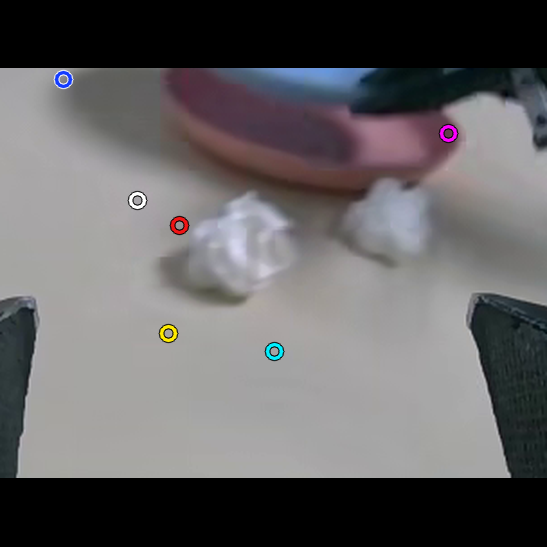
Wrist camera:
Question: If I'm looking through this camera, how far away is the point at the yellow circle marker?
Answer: 267 millimetres

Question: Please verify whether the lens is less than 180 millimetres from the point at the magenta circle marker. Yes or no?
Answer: no

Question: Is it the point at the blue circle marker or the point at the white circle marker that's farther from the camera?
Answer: the point at the blue circle marker

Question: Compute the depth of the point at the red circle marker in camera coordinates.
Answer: 335 millimetres

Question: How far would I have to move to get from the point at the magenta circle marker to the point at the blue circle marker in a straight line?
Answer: 253 millimetres

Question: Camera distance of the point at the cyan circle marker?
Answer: 272 millimetres

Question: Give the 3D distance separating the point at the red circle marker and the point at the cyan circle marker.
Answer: 94 millimetres

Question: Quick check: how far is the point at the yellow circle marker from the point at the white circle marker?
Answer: 103 millimetres

